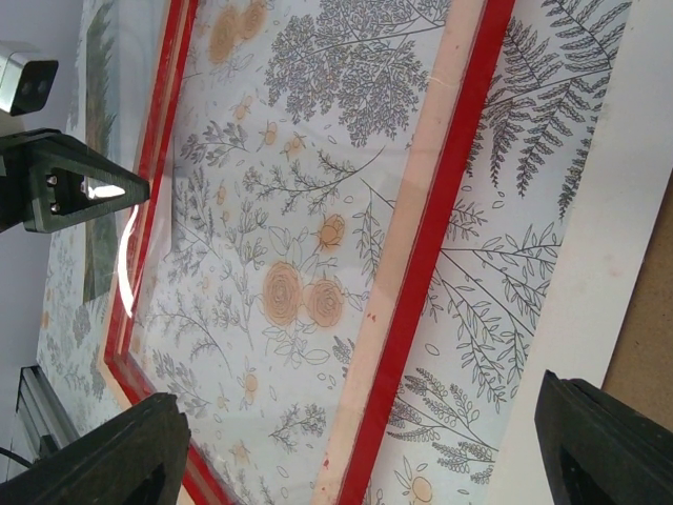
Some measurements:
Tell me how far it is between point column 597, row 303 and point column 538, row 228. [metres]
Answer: As the crow flies, point column 597, row 303 to point column 538, row 228 is 0.036 m.
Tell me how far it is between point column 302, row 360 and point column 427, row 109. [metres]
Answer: As the crow flies, point column 302, row 360 to point column 427, row 109 is 0.154 m.
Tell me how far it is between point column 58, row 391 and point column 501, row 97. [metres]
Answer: As the crow flies, point column 58, row 391 to point column 501, row 97 is 0.683 m.
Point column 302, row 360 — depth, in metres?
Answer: From the lens, point column 302, row 360 is about 0.261 m away.
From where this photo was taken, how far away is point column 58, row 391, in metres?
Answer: The depth of point column 58, row 391 is 0.629 m.
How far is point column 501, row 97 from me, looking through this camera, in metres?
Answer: Point column 501, row 97 has a depth from the camera of 0.183 m.
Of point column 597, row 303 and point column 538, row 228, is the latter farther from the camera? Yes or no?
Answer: Yes
